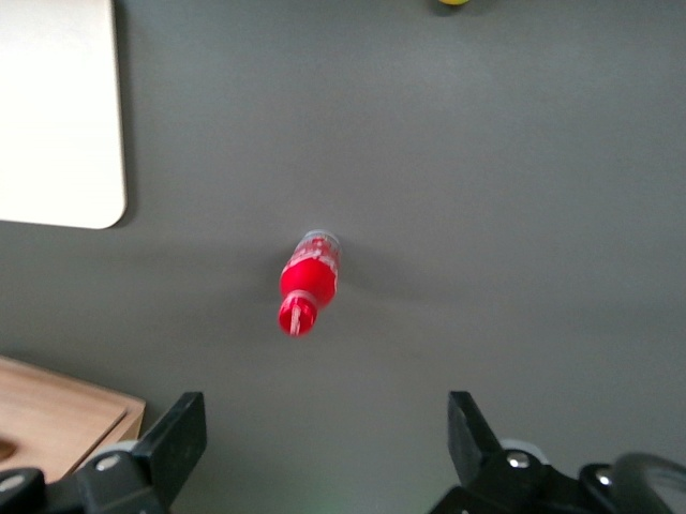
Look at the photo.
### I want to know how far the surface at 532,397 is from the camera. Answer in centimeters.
51.2cm

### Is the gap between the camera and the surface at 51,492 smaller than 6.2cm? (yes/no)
no

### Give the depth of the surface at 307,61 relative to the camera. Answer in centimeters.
41.7cm

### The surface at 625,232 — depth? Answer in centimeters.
45.4cm

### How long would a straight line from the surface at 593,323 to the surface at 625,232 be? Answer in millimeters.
112mm

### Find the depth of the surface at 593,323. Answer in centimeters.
48.4cm

